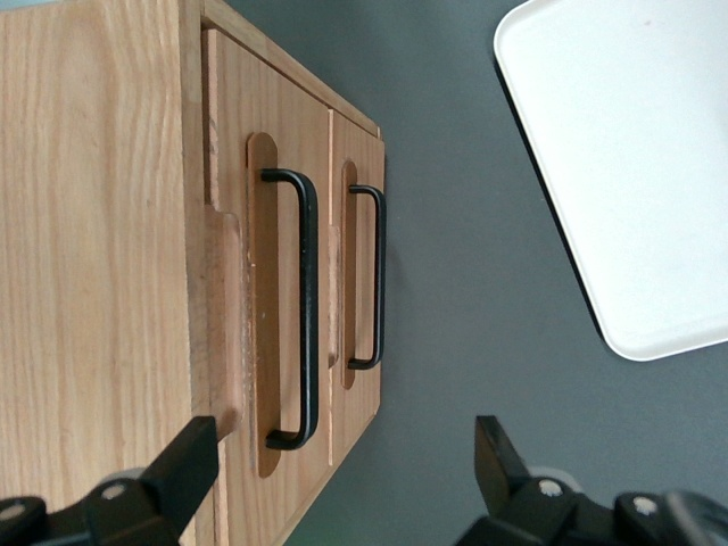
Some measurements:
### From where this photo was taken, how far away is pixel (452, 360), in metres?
About 0.516 m

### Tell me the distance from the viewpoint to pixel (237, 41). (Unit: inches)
About 9.3 in

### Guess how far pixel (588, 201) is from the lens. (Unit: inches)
About 17.8 in

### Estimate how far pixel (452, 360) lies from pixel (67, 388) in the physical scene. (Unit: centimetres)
About 38.4 cm

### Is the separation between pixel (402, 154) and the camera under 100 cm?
Yes

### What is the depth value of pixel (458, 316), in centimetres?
About 50.8 cm

